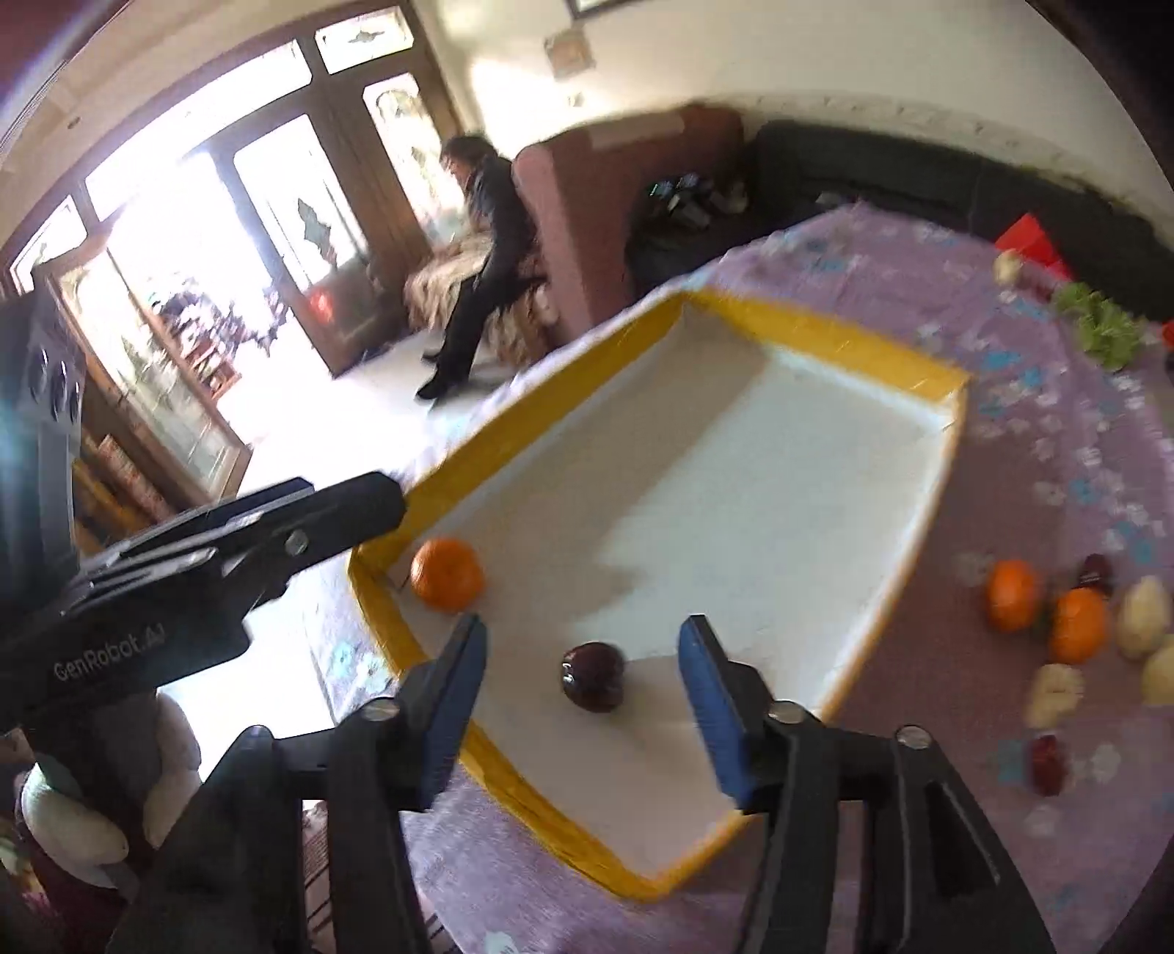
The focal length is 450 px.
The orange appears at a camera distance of two hundred fifteen millimetres.
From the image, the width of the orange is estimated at thirty-nine millimetres.
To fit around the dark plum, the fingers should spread twenty-five millimetres.
